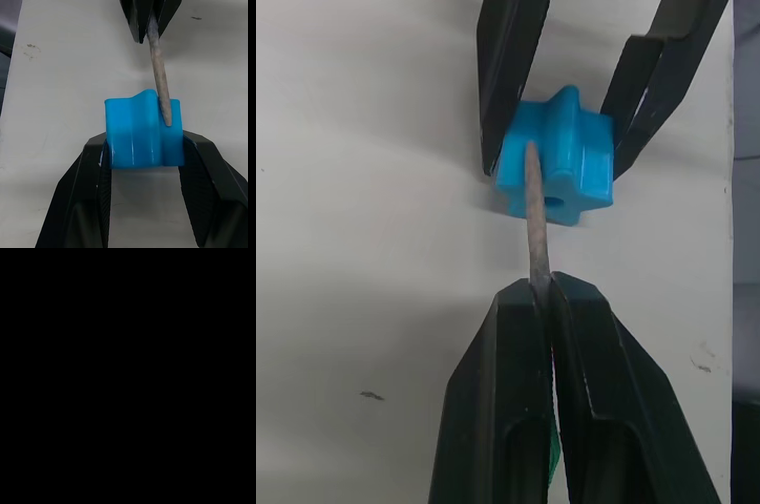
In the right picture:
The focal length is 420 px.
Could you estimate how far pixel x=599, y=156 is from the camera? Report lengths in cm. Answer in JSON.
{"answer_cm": 11.7}

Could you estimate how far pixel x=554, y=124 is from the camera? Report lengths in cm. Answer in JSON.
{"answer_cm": 11.5}

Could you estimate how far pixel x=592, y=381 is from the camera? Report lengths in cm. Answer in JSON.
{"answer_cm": 6.2}

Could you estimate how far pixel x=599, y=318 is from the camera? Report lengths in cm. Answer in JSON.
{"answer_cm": 7.3}

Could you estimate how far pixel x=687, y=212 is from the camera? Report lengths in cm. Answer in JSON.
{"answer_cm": 14.6}

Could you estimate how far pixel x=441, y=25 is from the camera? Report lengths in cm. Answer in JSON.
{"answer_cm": 15.3}

